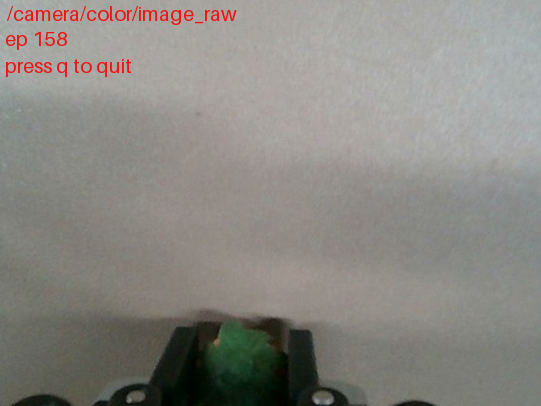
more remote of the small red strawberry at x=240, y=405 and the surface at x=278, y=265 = the surface at x=278, y=265
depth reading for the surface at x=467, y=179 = 16.2 centimetres
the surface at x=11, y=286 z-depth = 15.6 centimetres
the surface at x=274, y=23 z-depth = 14.9 centimetres
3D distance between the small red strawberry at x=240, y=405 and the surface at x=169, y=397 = 2.1 centimetres
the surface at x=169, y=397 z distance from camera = 12.6 centimetres
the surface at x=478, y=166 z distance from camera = 16.1 centimetres
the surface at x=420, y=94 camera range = 15.6 centimetres
